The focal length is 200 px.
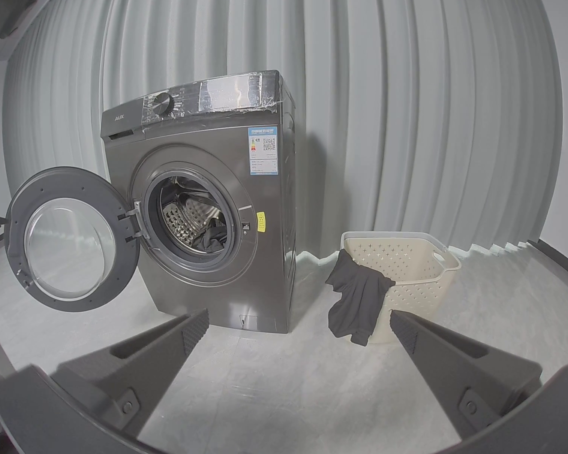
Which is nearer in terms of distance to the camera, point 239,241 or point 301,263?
point 239,241

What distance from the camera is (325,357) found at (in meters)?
0.612

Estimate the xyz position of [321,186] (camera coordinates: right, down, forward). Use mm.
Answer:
(193, -210, 976)

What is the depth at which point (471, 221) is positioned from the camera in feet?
3.184

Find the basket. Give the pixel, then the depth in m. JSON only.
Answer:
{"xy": [415, 264], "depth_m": 0.715}

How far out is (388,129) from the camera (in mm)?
855

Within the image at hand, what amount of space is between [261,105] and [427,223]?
1140 mm

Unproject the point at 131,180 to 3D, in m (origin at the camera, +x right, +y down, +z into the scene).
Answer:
(-0.485, -0.139, 0.517)

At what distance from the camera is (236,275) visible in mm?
599

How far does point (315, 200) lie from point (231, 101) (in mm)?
726

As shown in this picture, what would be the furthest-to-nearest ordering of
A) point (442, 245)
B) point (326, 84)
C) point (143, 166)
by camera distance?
point (326, 84)
point (442, 245)
point (143, 166)

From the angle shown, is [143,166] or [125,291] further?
[125,291]

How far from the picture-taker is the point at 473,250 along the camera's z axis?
1.081 m

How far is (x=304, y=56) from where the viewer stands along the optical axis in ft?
2.497

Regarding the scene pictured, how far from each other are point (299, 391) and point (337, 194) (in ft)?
2.951

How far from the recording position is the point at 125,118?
1.380 ft

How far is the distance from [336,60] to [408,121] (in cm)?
46.6

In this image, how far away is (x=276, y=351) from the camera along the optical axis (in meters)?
0.647
